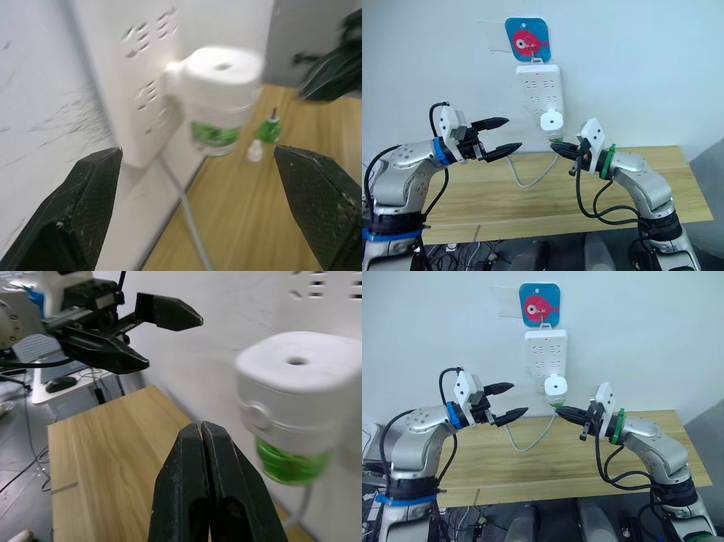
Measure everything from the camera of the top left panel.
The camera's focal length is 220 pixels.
how far away is the small white cap at <255, 151> from the camera in this shot
Measure in cm.
Answer:
41.9
Is it the case that the spot at <171, 254> is closer to the camera than the spot at <102, 50>? (yes/no)
Answer:
No.
Which one's nearer, the spot at <229, 214> or the spot at <87, 168>?
Answer:
spot at <87, 168>
